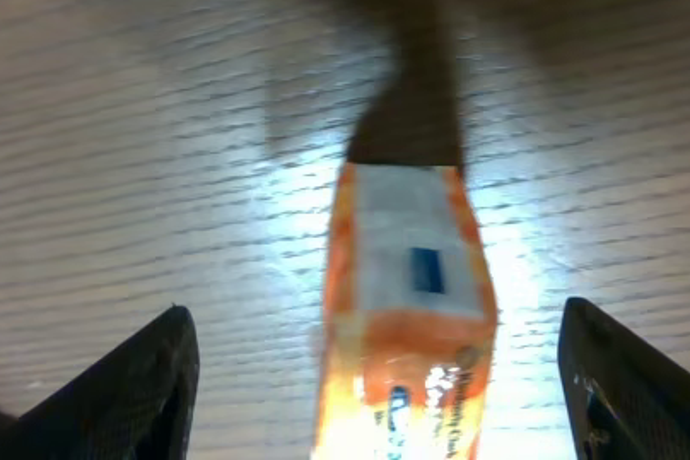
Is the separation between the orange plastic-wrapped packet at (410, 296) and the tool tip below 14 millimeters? nope
